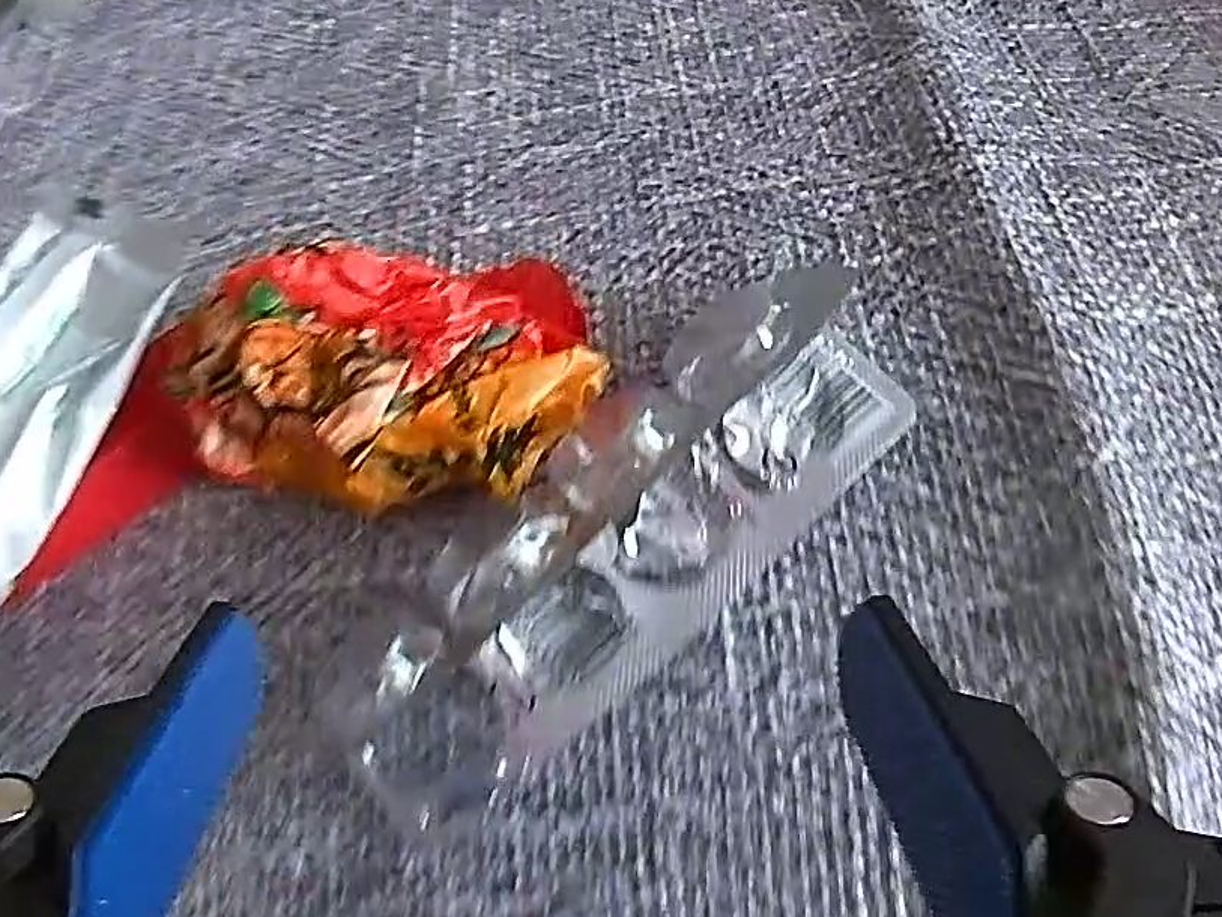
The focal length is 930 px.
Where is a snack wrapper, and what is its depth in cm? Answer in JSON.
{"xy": [364, 378], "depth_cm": 14.0}
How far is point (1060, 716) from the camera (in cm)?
11.9
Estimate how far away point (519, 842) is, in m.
0.13
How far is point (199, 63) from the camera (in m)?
0.26
